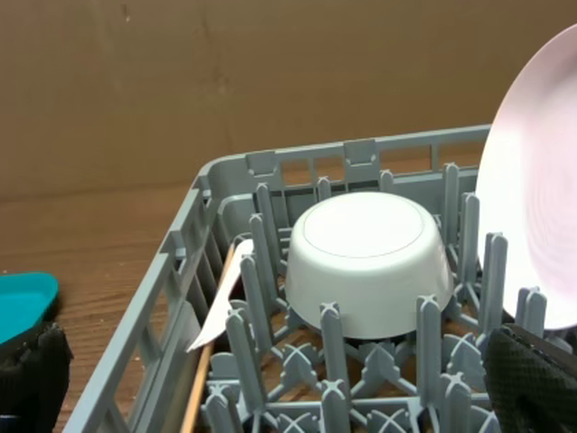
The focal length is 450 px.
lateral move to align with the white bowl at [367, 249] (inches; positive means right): 2.2
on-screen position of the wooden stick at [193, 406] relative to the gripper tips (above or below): below
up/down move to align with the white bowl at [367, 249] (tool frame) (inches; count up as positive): -3.1
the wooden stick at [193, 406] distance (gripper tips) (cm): 21.3
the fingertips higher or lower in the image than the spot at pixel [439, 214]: lower
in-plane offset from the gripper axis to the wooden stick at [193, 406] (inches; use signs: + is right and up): (-2.1, -6.6)
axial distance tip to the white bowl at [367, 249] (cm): 16.1
